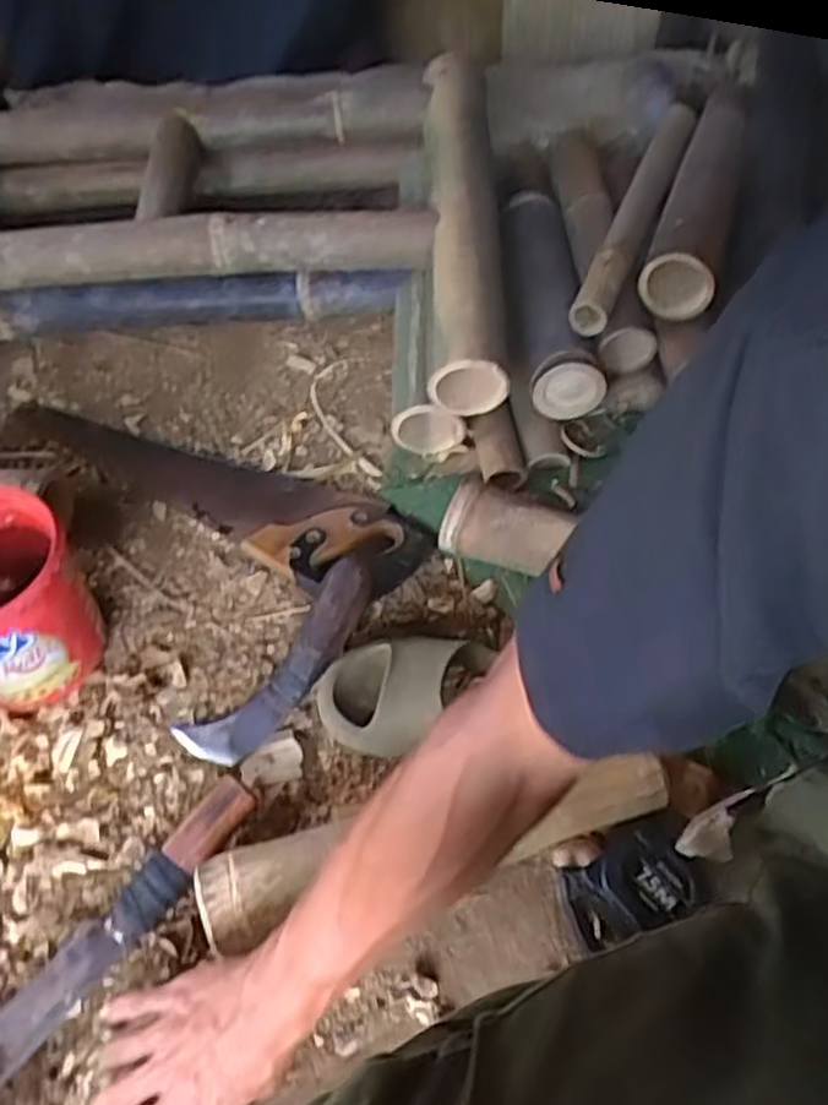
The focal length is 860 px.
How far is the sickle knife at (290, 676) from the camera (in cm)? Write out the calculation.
Edge pixels: (369, 571), (188, 754)
True size across the view ≈ 22.8 cm
Size in the image = √((369 − 188)² + (754 − 571)²) = 257 px
Depth = focal length × true size / size in the image = 860 × 22.8 / 257 = 76.3 cm
